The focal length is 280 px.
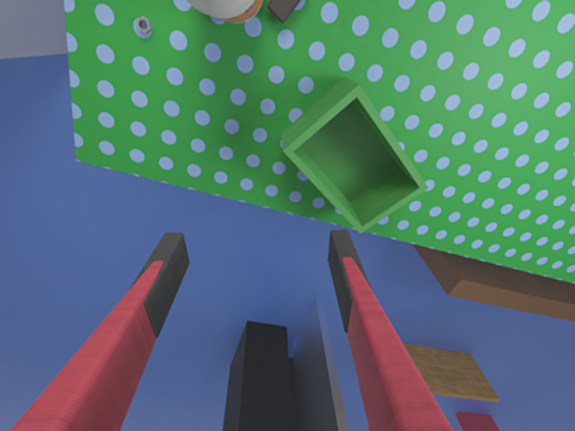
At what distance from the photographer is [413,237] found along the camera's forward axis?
473mm

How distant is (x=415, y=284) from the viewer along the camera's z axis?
1589mm

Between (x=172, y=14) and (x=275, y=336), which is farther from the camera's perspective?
(x=275, y=336)

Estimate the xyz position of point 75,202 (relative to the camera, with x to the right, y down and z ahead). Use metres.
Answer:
(-0.911, -0.056, 1.204)

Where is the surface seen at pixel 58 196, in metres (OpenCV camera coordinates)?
(-0.965, -0.082, 1.184)

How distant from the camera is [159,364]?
6.170ft

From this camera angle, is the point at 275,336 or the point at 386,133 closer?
the point at 386,133

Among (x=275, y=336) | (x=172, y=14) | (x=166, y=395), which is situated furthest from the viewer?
(x=166, y=395)

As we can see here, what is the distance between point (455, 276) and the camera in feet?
3.00

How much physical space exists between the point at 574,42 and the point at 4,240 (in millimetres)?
1923

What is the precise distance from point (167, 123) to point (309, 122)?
0.593 ft

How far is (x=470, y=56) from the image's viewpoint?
0.33 meters

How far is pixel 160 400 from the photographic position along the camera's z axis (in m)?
2.13

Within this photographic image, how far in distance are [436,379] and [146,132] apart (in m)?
2.08

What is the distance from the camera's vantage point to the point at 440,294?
5.400 ft

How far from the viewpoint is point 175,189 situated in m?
1.20

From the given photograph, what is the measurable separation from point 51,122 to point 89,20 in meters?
0.99

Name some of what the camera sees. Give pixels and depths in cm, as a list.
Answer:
- bin (352, 156): 38.6 cm
- nut (141, 28): 29.4 cm
